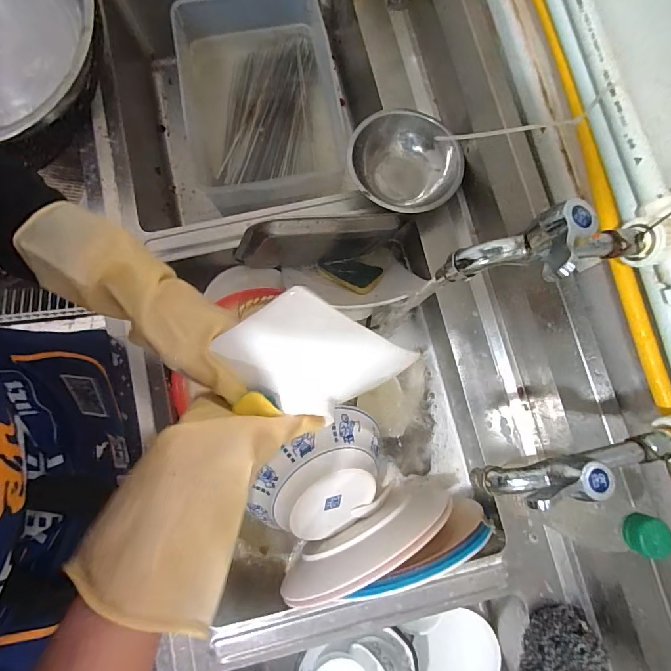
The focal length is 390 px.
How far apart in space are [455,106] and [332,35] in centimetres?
41.4

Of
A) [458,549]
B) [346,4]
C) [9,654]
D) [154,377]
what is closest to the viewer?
[9,654]

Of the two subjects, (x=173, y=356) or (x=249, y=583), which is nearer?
(x=173, y=356)

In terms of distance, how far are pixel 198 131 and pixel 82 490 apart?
76.8 centimetres

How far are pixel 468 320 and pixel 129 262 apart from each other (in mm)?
444

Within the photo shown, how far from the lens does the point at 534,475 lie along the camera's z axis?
0.954ft

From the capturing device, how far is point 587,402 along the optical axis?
44.0cm

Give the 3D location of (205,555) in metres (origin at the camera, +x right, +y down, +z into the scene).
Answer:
(-0.090, 0.153, 0.270)

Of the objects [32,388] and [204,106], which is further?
[204,106]

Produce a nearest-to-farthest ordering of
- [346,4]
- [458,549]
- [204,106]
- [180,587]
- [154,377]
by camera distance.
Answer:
[180,587]
[458,549]
[154,377]
[346,4]
[204,106]

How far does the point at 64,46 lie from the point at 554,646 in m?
1.08

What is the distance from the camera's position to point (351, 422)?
552 millimetres

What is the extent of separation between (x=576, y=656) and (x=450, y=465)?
25.8 centimetres

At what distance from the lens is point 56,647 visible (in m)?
0.24

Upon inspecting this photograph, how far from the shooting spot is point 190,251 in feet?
1.90

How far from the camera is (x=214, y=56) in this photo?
31.35 inches

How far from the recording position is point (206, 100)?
2.732ft

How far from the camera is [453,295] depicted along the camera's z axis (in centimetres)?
57.9

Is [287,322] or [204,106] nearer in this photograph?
[287,322]

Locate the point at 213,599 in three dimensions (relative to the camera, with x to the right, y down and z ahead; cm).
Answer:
(-8.4, 18.2, 26.9)

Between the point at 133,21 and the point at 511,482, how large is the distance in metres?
1.00

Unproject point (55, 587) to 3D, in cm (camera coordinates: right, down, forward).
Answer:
(-23.4, 21.0, 32.5)

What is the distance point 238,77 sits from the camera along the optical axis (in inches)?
32.36
